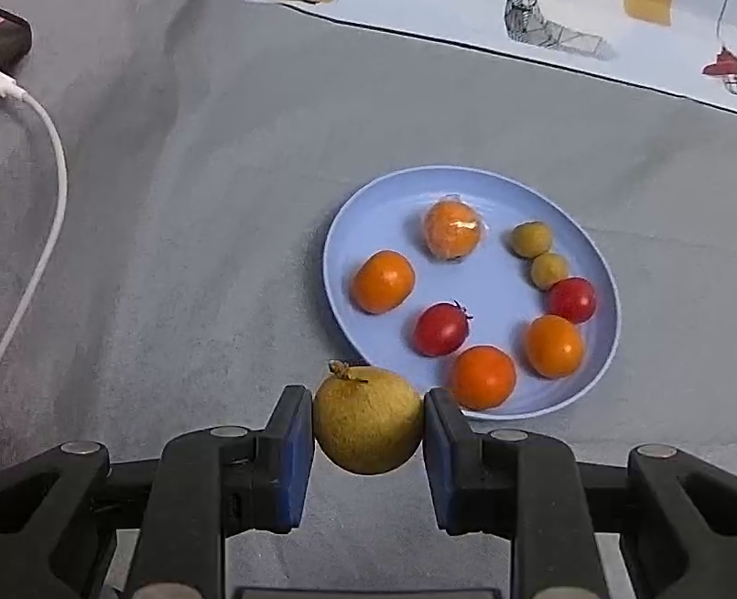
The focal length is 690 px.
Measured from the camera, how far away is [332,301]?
0.39 metres

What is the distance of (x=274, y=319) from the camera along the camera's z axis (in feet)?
1.34

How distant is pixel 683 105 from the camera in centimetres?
61.3

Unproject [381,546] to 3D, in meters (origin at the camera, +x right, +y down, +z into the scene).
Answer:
(0.006, 0.129, 0.340)

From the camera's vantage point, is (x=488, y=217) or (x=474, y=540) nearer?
(x=474, y=540)

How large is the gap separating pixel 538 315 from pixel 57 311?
0.959ft

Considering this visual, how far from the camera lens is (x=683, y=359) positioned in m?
0.44

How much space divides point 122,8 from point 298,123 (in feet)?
0.59

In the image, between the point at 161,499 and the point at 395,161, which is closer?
the point at 161,499

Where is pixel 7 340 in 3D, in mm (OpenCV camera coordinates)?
(-146, 19, 249)

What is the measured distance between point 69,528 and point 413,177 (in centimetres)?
41.2

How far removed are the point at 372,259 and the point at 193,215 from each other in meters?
0.13

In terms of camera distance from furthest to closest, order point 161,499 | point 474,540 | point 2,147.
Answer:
point 474,540
point 2,147
point 161,499

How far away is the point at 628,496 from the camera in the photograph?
94 mm

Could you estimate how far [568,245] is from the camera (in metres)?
0.47

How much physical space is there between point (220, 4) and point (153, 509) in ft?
1.87

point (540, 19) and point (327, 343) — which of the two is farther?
point (540, 19)

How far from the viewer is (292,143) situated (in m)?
0.50

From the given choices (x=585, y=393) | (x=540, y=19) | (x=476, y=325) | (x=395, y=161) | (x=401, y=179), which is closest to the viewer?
(x=585, y=393)

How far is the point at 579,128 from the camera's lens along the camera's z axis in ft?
1.86

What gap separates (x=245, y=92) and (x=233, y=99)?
0.49 inches

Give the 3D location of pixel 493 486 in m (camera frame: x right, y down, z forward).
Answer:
(0.019, 0.028, 0.099)

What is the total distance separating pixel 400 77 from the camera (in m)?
0.57
